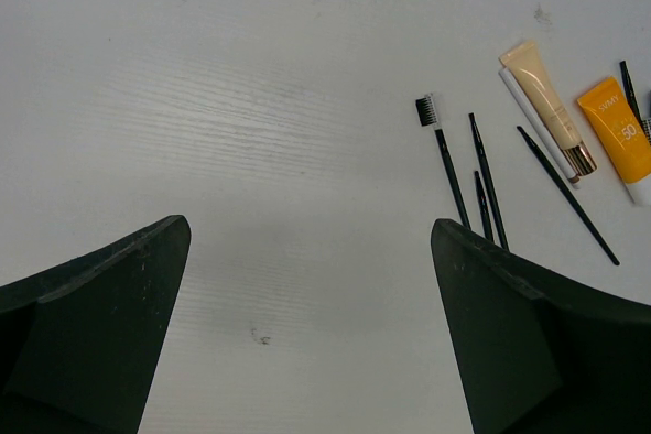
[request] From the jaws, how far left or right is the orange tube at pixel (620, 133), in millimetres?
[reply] 259 mm to the right.
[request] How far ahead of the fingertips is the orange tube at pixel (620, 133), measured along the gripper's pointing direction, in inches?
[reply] 7.2 in.
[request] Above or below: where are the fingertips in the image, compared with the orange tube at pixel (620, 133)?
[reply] Below.
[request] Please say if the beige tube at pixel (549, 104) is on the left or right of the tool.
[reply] Right.
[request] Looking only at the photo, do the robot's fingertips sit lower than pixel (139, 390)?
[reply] No.
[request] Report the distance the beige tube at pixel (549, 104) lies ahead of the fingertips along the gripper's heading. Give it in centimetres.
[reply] 19.3 cm.
